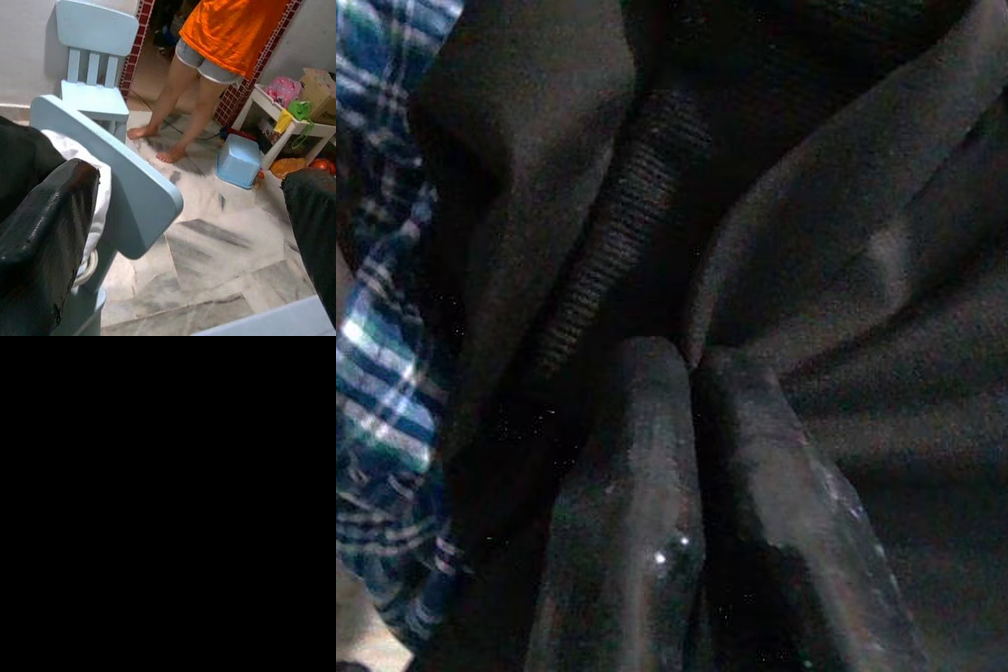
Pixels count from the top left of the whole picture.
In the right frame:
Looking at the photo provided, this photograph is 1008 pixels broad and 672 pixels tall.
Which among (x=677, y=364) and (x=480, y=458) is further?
(x=480, y=458)

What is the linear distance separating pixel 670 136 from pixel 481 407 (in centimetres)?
5.7

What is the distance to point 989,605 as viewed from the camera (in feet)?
0.328

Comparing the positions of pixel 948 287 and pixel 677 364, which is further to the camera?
pixel 948 287

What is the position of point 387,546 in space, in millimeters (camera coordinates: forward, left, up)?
(116, 60, -44)

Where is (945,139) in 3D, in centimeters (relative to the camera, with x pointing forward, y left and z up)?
(8.6, -4.1, 2.9)

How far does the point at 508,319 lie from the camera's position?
0.306 feet

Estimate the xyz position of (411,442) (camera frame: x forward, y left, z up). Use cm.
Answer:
(10.1, 4.8, -2.0)

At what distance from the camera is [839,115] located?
87 mm

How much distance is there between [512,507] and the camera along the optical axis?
0.100 meters

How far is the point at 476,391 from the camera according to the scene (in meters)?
0.095

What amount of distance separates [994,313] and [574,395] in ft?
0.233

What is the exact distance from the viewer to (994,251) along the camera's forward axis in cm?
9.9

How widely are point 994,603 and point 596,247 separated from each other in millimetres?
92

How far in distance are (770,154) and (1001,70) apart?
1.38 inches

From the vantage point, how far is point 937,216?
100mm

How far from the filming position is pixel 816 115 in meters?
0.090

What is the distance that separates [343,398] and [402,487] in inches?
0.77

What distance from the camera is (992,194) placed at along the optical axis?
0.324 ft

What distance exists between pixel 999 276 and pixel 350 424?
0.114 m
